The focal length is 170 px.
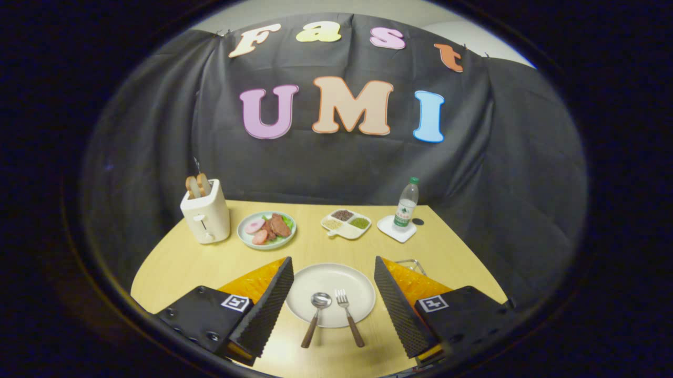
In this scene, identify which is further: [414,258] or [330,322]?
[414,258]

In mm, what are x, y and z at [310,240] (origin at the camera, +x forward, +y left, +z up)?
(543, 96, -166)

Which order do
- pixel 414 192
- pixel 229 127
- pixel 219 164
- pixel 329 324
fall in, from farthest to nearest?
pixel 219 164
pixel 229 127
pixel 414 192
pixel 329 324

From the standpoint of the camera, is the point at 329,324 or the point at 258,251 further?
the point at 258,251

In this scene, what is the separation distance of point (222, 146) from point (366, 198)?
82.5 centimetres

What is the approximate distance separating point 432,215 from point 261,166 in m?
0.892

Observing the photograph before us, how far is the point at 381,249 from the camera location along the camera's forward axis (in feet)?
1.709

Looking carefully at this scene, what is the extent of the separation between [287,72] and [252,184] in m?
0.675

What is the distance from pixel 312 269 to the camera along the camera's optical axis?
392 millimetres

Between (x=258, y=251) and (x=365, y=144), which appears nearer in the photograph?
(x=258, y=251)

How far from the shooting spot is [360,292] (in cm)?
34.2

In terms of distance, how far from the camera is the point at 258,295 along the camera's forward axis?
7.5cm

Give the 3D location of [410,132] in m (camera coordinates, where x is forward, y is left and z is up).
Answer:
(0.731, -0.339, 0.352)

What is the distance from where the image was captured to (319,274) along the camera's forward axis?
15.30 inches

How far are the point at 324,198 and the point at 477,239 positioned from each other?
1.007m

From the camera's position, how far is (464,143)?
0.697 m

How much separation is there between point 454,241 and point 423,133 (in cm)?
59.0

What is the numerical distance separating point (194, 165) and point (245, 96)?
0.528 m

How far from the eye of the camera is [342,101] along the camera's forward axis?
665 mm

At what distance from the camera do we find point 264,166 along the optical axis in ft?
2.559

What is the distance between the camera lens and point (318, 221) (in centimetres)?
65.6

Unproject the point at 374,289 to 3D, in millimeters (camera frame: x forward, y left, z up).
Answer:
(338, -78, -248)

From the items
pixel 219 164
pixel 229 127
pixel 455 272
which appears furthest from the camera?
pixel 219 164
